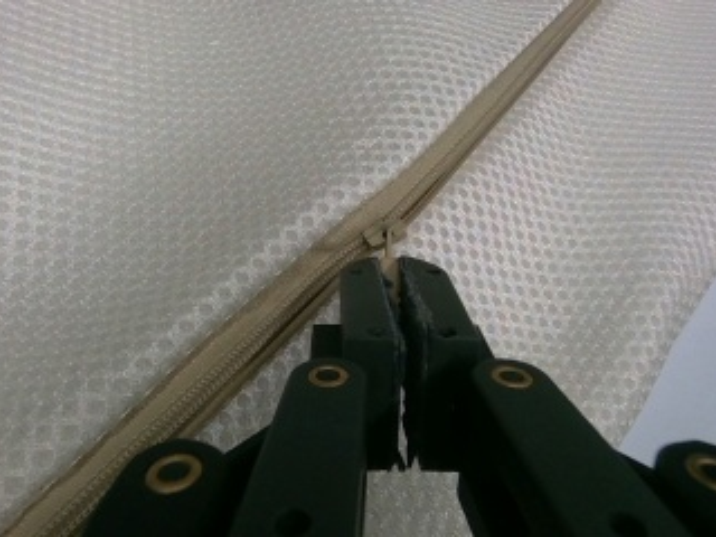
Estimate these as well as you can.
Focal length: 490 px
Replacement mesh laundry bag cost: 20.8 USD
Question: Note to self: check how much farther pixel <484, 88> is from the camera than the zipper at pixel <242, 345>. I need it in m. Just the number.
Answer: 0.062

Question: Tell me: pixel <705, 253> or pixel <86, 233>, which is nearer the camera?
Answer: pixel <86, 233>

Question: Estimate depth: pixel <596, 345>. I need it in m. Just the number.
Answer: 0.121

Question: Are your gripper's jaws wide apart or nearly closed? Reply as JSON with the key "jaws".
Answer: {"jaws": "nearly closed"}

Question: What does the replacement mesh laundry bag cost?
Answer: The replacement mesh laundry bag costs 20.8 USD.

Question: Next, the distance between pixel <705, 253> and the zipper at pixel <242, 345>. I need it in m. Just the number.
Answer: 0.145

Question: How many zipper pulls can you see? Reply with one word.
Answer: One

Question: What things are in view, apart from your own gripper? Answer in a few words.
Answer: White mesh fabric, a tan zipper, and a plain pale surface

